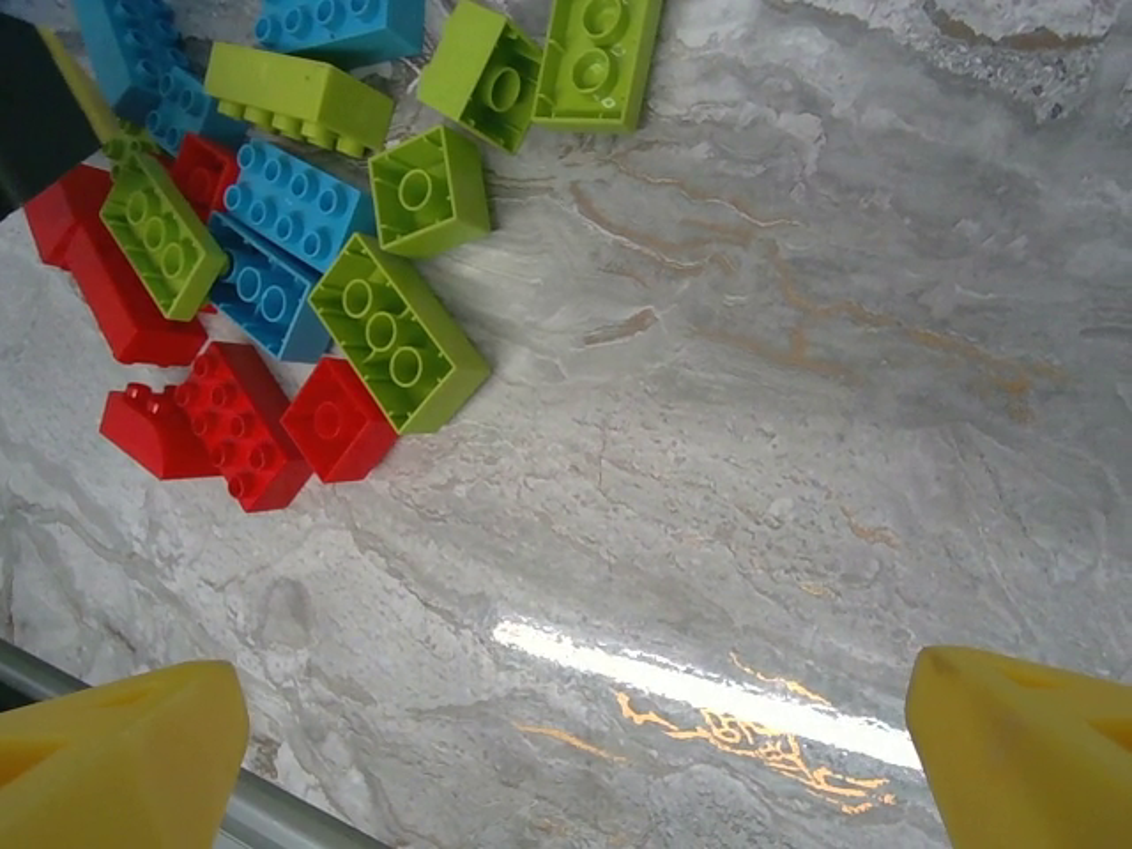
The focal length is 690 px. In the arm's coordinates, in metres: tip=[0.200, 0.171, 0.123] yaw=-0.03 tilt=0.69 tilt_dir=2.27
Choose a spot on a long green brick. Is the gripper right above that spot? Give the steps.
Long green brick: at (407, 349)
Going straight down, the gripper lands at: (768, 568)
Gap right in the picture ≈ -0.104 m
Gap up in the picture ≈ 0.068 m
Picture right, in the arm's axes = (cos(yaw), sin(yaw)) = (cos(-0.03), sin(-0.03)) = (1.000, -0.030)
Picture up, in the arm's axes = (-sin(yaw), cos(yaw)) = (0.030, 1.000)
Move = gap right · picture right + gap up · picture up = -0.104 · (1.000, -0.030) + 0.068 · (0.030, 1.000) = (-0.102, 0.071) m
Target = tip + move = (0.200, 0.171) + (-0.102, 0.071) = (0.098, 0.242) m
Length of the move = √((-0.102)² + 0.071²) = 0.124 m
Lined up (within 0.02 m)? 0.124 ≥ 0.02, so no
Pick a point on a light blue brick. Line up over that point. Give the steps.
Light blue brick: at (296, 204)
Going straight down, the gripper lands at: (768, 568)
Gap right in the picture ≈ -0.155 m
Gap up in the picture ≈ 0.125 m
Picture right, in the arm's axes = (cos(yaw), sin(yaw)) = (cos(-0.03), sin(-0.03)) = (1.000, -0.030)
Picture up, in the arm's axes = (-sin(yaw), cos(yaw)) = (0.030, 1.000)
Move = gap right · picture right + gap up · picture up = -0.155 · (1.000, -0.030) + 0.125 · (0.030, 1.000) = (-0.151, 0.130) m
Target = tip + move = (0.200, 0.171) + (-0.151, 0.130) = (0.049, 0.301) m
Length of the move = √((-0.151)² + 0.130²) = 0.199 m
Lined up before the move (within 0.02 m)? 0.199 ≥ 0.02, so no
